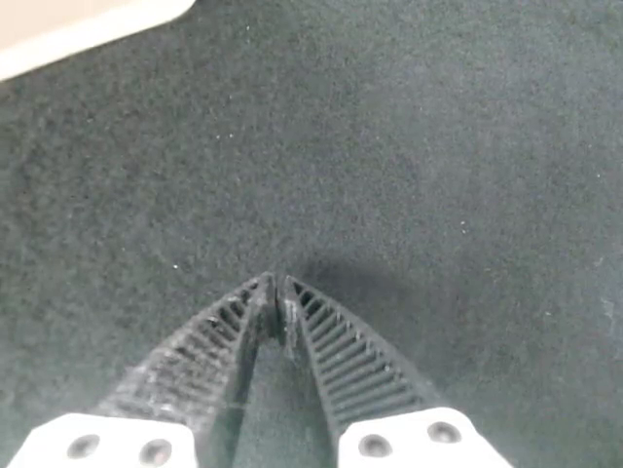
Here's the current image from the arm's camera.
The scene depth at the surface at (420, 239) is 14.4 centimetres.
The real-world distance between the surface at (329, 148) and the surface at (66, 225) is approximately 8.4 centimetres.
The surface at (382, 133) lies at roughly 14.8 centimetres from the camera.
Looking through the camera, the surface at (610, 410) is about 14.1 centimetres away.
From the viewpoint of this photo, the surface at (66, 225) is 13.2 centimetres away.
The surface at (329, 148) appears at a camera distance of 14.5 centimetres.
